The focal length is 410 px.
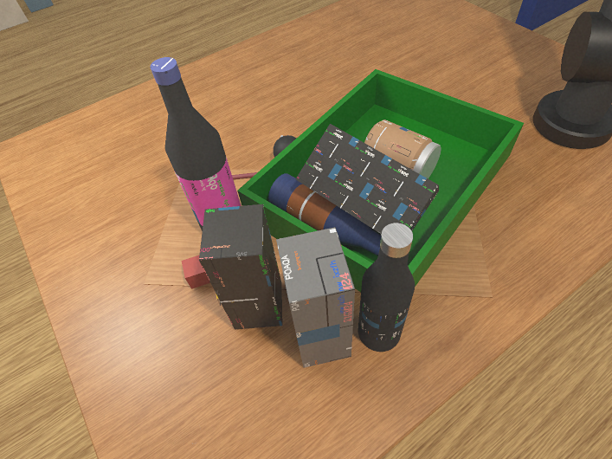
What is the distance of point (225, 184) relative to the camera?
1.991 ft

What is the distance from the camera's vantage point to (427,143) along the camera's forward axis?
686 millimetres

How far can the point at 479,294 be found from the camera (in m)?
0.604

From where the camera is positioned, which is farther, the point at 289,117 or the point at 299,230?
the point at 289,117

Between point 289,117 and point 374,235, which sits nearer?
point 374,235

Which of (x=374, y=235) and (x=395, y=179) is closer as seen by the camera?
(x=395, y=179)

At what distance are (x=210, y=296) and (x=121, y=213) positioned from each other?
258 mm

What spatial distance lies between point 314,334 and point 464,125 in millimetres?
520

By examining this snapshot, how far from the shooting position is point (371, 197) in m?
0.586

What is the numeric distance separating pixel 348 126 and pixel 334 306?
499 mm

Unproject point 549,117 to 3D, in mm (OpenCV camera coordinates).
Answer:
(455, -210, 776)

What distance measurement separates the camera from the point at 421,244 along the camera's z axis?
2.167 ft

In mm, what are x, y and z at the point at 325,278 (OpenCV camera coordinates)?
(19, 50, 418)

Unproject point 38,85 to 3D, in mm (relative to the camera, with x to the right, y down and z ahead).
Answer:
(-1382, -744, 2155)

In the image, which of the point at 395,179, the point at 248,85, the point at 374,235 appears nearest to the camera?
the point at 395,179

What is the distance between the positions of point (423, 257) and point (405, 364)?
5.73 inches

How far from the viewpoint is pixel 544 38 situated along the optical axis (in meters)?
0.996

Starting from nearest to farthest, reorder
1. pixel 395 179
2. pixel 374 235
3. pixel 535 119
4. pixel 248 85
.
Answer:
pixel 395 179 → pixel 374 235 → pixel 535 119 → pixel 248 85

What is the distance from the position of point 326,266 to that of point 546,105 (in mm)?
638

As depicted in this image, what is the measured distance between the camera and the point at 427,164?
0.685m

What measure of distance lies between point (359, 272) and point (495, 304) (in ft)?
0.674

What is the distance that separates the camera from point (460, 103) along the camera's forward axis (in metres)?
0.752

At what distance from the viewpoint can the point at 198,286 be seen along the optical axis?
2.114ft
